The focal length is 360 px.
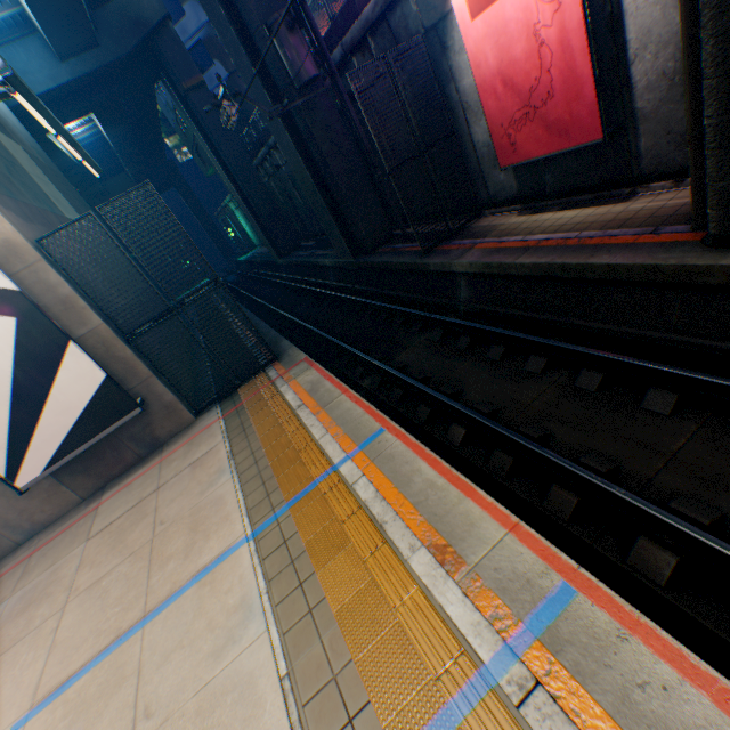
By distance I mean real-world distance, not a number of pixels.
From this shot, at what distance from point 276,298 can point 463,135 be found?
15038mm

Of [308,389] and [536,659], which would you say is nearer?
[536,659]

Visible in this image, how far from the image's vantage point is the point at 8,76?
211 inches

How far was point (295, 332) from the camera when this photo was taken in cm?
1502

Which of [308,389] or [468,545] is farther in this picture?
[308,389]

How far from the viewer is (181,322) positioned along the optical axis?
862 centimetres

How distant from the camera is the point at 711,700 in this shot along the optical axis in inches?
82.0

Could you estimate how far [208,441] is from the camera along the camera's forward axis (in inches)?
310

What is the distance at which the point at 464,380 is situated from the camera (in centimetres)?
746

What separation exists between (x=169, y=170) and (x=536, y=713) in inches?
2623

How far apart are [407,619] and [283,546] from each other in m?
1.93

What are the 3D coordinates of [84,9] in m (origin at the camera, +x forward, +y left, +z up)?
(16.39, 12.57, 15.96)

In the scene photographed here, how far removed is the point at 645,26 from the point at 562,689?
30.2 ft

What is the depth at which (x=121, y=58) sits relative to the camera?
19625 millimetres

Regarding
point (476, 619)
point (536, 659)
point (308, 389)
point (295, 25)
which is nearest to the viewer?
point (536, 659)

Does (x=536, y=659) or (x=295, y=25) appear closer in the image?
(x=536, y=659)

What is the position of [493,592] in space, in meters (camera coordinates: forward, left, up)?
(3.04, -1.07, -1.89)

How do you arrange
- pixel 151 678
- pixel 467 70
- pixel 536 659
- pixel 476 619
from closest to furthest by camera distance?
1. pixel 536 659
2. pixel 476 619
3. pixel 151 678
4. pixel 467 70

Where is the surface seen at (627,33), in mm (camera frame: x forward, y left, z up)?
(6293, -4533, 5713)

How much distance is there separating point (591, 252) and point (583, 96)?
2.97 meters

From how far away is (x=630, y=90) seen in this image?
22.1 feet

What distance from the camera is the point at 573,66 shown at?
6.64 meters

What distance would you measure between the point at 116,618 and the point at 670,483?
714 centimetres
